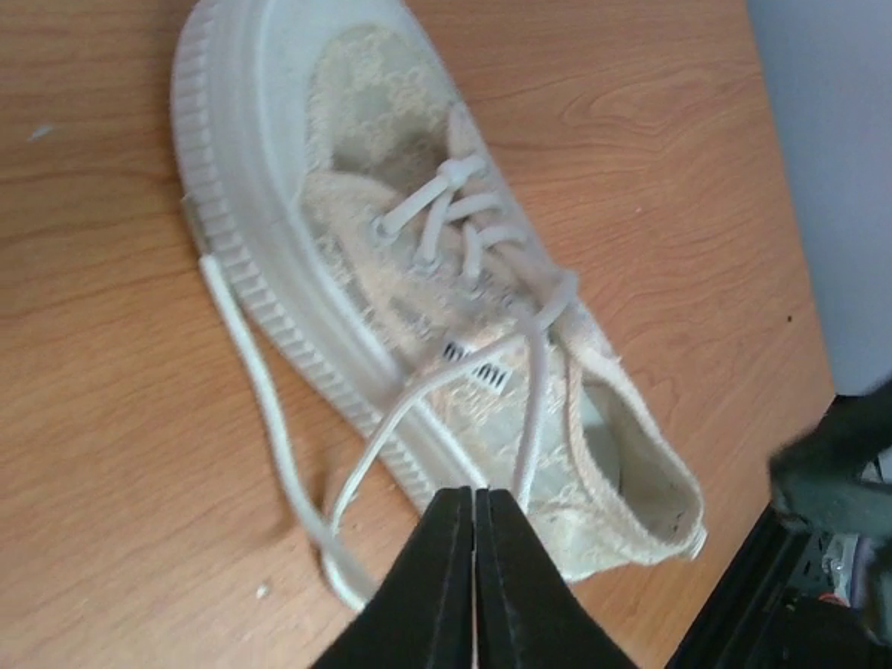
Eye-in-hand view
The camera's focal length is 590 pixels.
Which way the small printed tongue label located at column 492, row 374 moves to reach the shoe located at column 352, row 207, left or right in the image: left.
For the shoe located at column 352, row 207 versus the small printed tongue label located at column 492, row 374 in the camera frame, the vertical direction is up.
